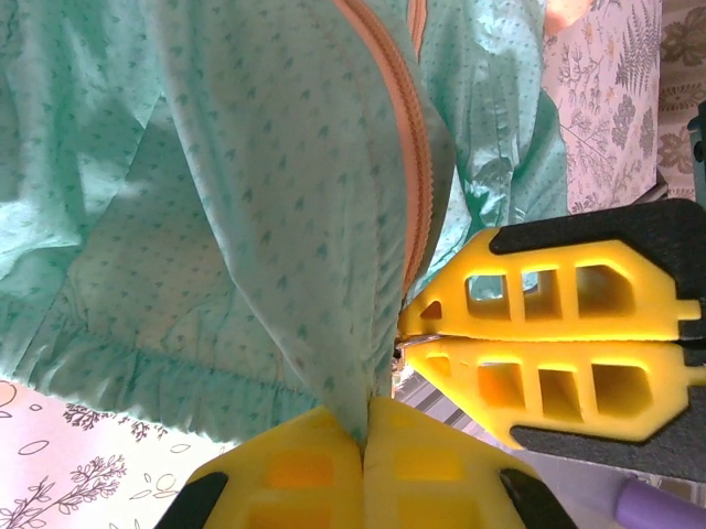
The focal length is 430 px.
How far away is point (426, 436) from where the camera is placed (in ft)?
0.240

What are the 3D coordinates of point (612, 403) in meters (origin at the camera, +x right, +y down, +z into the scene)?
(0.052, 0.028, 0.086)

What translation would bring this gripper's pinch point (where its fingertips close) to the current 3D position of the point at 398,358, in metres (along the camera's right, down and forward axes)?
(0.009, -0.011, 0.015)

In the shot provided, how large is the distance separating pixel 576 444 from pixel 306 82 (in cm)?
10.2

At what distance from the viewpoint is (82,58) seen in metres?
0.129

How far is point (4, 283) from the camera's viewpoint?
0.127 m

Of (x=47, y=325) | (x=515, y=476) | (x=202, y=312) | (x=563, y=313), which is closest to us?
(x=515, y=476)

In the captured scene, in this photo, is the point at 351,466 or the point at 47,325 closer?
the point at 351,466

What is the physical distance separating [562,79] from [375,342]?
1.184 ft

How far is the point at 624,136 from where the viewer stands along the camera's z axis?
0.481 m

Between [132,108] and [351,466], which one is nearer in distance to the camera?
[351,466]

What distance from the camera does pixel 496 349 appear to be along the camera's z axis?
0.317 ft

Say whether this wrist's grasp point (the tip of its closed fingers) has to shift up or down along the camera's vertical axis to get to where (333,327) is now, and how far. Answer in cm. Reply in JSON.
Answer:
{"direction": "up", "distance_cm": 2.1}

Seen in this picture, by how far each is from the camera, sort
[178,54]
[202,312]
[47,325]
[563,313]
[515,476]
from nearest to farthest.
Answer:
[515,476] < [563,313] < [178,54] < [47,325] < [202,312]

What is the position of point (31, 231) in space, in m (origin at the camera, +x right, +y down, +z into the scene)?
(-0.092, -0.009, 0.120)

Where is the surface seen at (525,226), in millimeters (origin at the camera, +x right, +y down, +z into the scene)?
(36, -8, 93)

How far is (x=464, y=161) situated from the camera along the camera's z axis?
25.2 cm

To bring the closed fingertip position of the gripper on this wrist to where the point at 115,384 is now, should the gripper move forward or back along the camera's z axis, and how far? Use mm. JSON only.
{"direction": "forward", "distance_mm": 49}

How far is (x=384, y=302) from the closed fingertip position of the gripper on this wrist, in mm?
27

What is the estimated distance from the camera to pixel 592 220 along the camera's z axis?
0.277 feet

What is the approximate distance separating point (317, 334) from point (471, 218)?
187 mm

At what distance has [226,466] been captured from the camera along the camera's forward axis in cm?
6.6

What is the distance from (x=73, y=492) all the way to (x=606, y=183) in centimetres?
51.0

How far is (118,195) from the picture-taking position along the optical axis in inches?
5.83

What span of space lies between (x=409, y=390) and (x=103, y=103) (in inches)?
8.81

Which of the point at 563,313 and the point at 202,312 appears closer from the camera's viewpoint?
the point at 563,313

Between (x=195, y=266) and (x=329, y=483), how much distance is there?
11.6cm
